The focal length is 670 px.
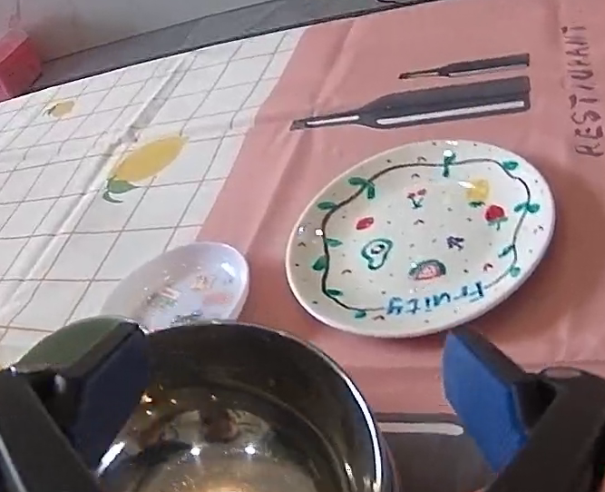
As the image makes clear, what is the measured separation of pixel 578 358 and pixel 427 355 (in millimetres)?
71

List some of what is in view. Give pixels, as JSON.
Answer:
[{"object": "steel bowl", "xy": [241, 436]}]

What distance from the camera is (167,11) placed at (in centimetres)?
196.9

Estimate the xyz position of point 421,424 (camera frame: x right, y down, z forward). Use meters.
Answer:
(0.052, 0.079, 0.292)

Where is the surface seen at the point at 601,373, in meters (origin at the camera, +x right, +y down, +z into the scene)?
(0.130, 0.058, 0.275)

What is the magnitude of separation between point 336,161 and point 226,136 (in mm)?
115

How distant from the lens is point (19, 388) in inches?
3.53

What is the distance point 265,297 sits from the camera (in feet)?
1.265

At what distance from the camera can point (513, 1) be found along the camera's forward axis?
0.544 m

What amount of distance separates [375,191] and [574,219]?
123 mm

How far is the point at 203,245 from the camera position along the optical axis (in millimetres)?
417

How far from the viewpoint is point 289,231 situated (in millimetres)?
422

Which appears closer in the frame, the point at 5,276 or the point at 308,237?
the point at 308,237

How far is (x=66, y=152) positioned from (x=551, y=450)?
0.614 meters

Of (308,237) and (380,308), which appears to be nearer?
(380,308)

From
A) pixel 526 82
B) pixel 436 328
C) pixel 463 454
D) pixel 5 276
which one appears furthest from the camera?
pixel 5 276

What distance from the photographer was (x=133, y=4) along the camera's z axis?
6.503 feet

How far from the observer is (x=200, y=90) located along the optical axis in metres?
0.620
